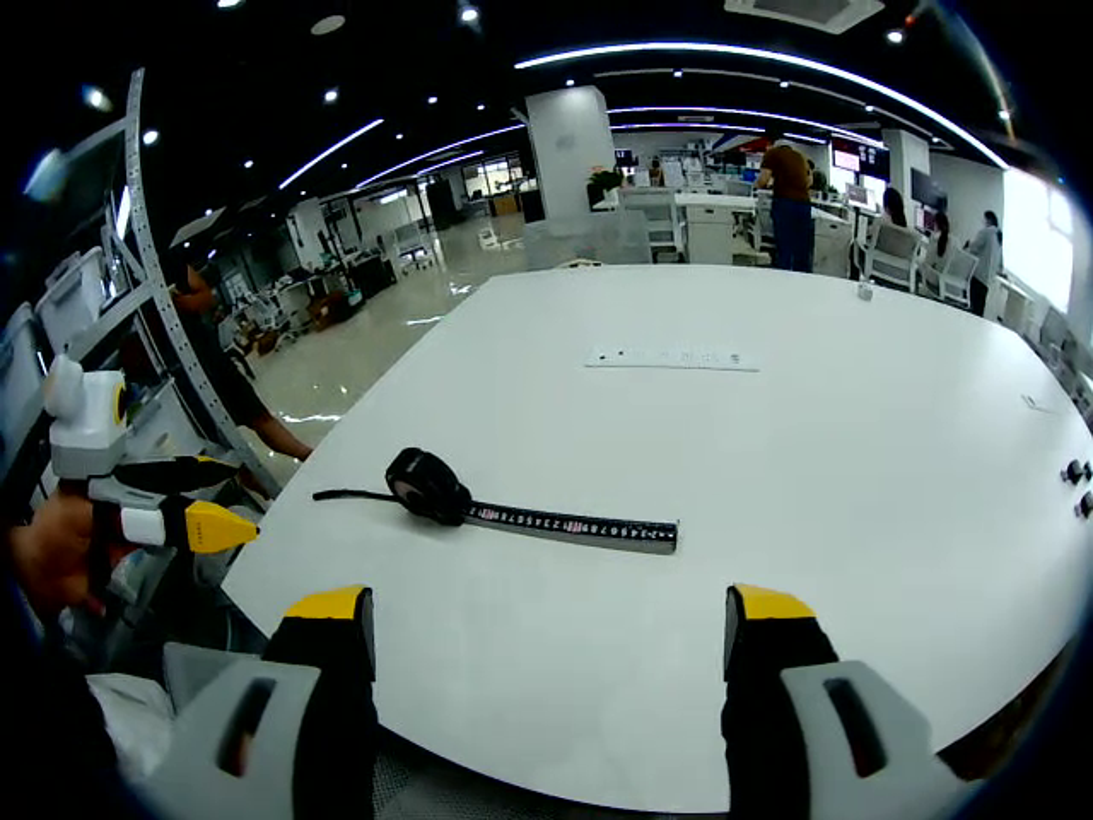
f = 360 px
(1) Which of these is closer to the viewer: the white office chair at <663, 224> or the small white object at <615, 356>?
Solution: The small white object.
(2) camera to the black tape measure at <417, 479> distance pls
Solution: 35.7 centimeters.
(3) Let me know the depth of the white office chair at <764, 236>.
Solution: 262.0 centimeters.
